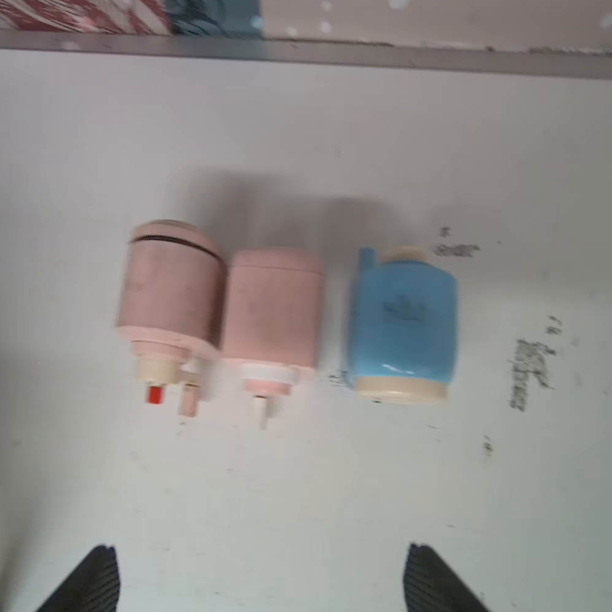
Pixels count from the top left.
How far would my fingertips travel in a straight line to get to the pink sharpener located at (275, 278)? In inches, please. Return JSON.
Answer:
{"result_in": 6.1}
